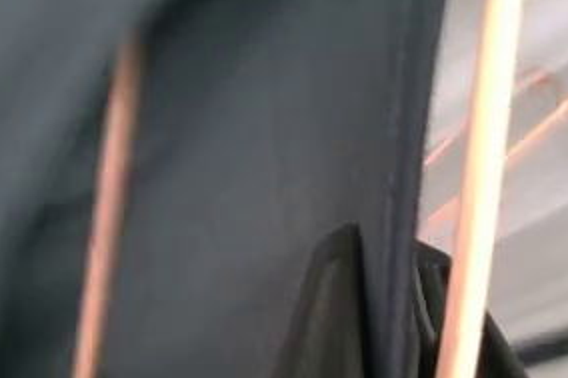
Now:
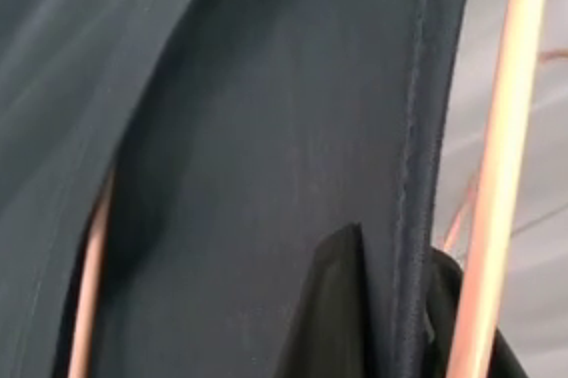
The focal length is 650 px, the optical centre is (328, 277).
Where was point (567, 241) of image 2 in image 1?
[524, 221]
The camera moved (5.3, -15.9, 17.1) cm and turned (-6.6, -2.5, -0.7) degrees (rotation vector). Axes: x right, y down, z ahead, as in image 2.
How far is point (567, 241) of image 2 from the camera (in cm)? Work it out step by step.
In image 1: (524, 221)
Lens distortion: small
Corrected for the turn = (524, 221) rotated by (6.6, 2.5, 0.7) degrees = (560, 146)
Shift in y = 146 - 241 = -95 px
Pixels from centre = 146 - 277 = -131 px
Depth = (focal length × move down - pixels from centre × move ahead) / shift = (650 × (-15.9) - (-131) × 17.1) / (-95) = (-10335 - (-2240.1)) / (-95) = -8094.9 / (-95) = 85.2 cm
